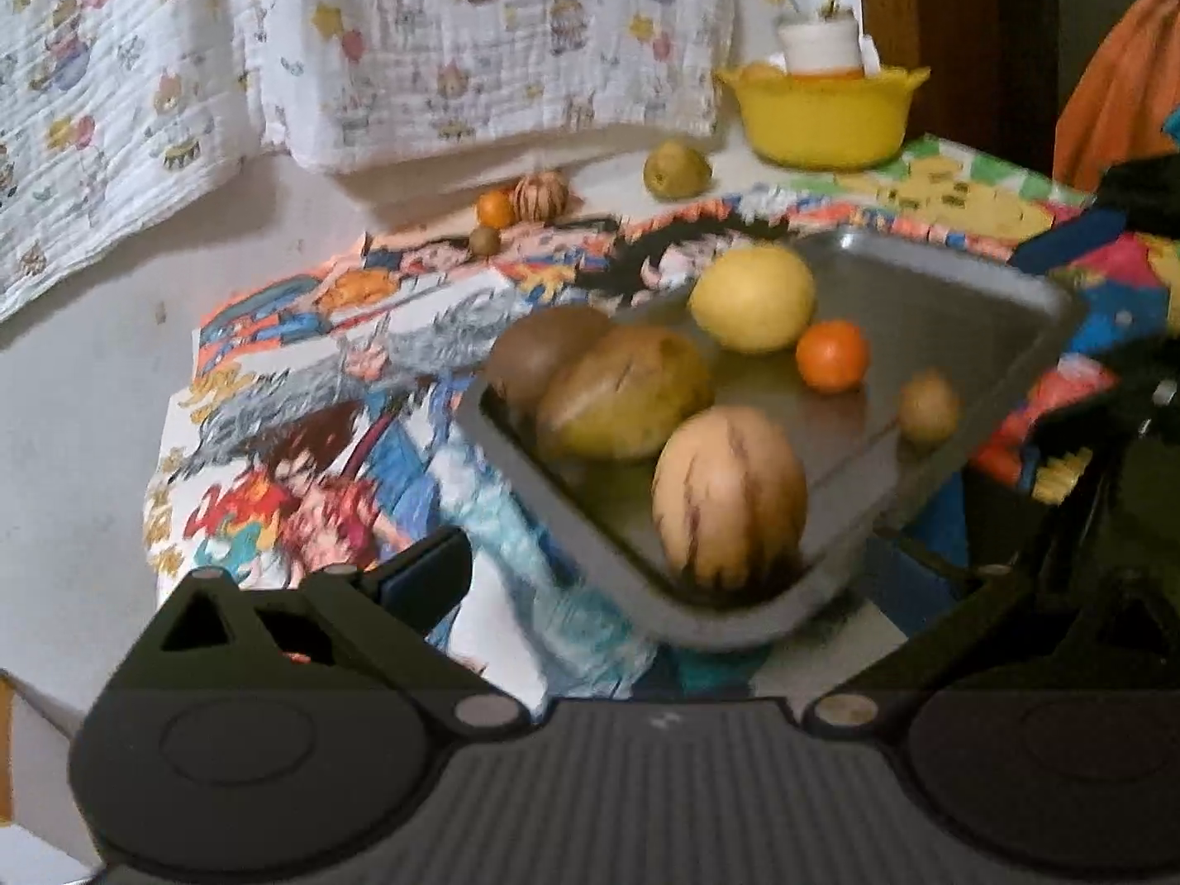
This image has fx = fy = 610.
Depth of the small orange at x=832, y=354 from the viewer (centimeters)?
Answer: 26.2 centimeters
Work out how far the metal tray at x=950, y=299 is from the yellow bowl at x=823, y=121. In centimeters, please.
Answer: 27.5 centimeters
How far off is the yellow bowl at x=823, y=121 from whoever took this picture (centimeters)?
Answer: 52.8 centimeters
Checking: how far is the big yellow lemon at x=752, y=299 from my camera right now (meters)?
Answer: 0.283 meters
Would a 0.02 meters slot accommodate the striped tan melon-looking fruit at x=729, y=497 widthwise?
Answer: No
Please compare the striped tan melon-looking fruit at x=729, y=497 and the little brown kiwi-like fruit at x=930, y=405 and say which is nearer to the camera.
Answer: The striped tan melon-looking fruit
